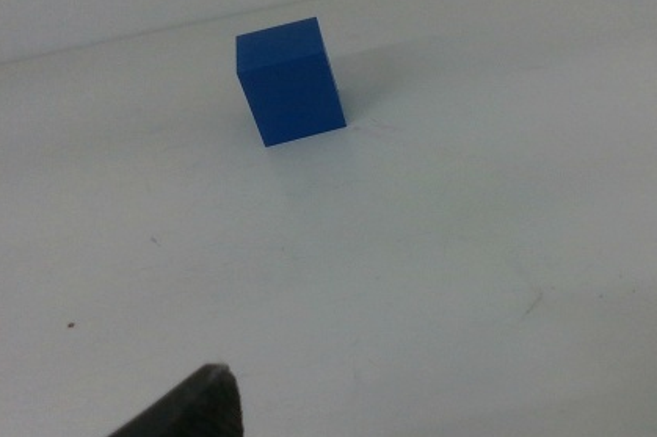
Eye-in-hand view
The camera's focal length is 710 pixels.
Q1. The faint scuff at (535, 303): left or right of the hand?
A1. right

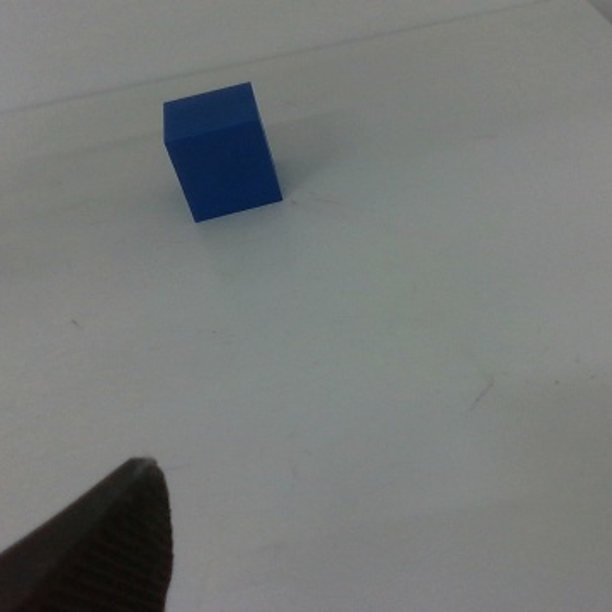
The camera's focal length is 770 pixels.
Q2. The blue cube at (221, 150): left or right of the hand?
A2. left

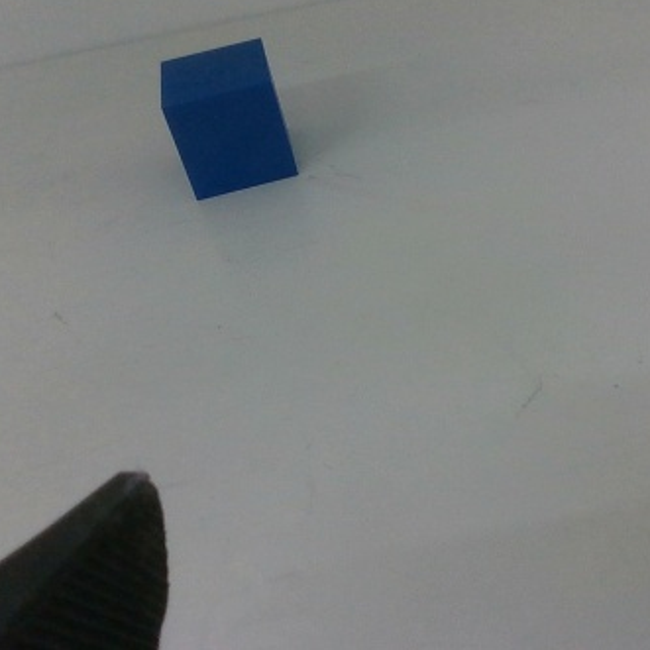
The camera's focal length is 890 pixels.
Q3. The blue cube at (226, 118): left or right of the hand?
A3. left

